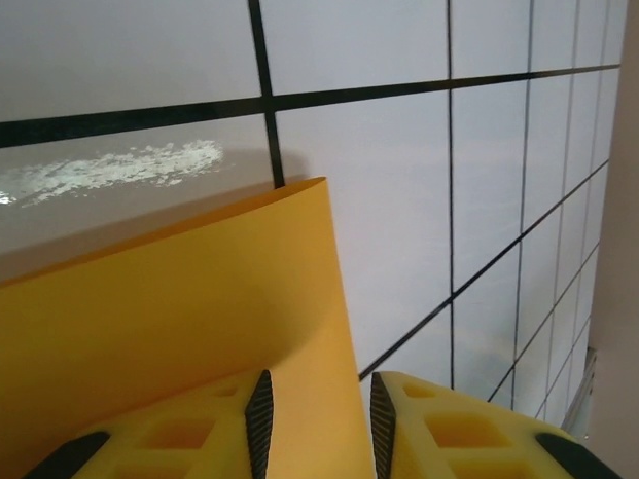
what depth is pixel (263, 159) at
Use a full sentence.
=> The distance from the camera to pixel (263, 159) comes out to 10.5 centimetres.
what depth is pixel (273, 368) at
Use a full sentence.
=> The distance from the camera to pixel (273, 368) comes out to 10.5 centimetres.
what depth is pixel (493, 106) at
Use a full sentence.
=> The distance from the camera to pixel (493, 106) comes out to 20.6 centimetres.
what depth is pixel (567, 72) at
Use a full sentence.
=> The distance from the camera to pixel (567, 72) comes out to 29.4 centimetres.
what depth is pixel (102, 139) at
Use a full sentence.
=> The distance from the camera to pixel (102, 139) comes out to 7.6 centimetres.
what depth is pixel (321, 63) at
Use a full sentence.
=> The distance from the camera to pixel (321, 63) comes out to 11.5 centimetres.
What's the depth of pixel (453, 335) in this frame? Use a full sentence.
=> The z-distance from the camera to pixel (453, 335) is 21.0 centimetres.
Give the 3D distance separating pixel (453, 335) and pixel (263, 159). Use a full sentence.
=> The straight-line distance between pixel (453, 335) and pixel (263, 159) is 15.2 centimetres.
